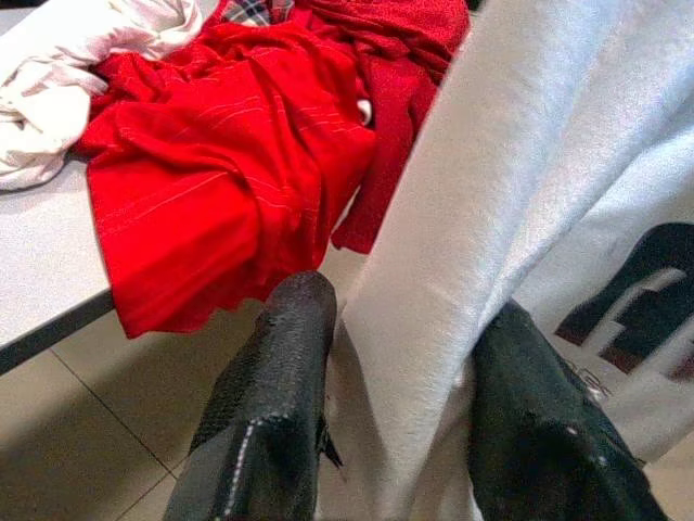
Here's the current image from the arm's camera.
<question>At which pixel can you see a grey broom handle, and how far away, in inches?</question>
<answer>not visible</answer>
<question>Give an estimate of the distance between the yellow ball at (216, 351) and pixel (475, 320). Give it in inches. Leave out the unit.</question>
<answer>not in this picture</answer>
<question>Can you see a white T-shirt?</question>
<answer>yes</answer>
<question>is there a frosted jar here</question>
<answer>no</answer>
